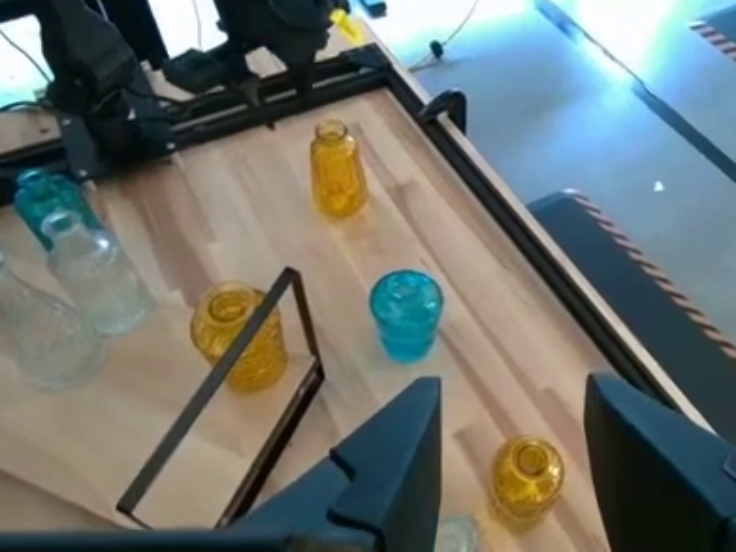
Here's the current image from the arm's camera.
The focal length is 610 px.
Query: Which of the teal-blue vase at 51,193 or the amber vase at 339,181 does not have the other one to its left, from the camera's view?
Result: the teal-blue vase
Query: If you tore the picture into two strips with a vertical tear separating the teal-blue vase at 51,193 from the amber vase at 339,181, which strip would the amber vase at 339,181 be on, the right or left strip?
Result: right
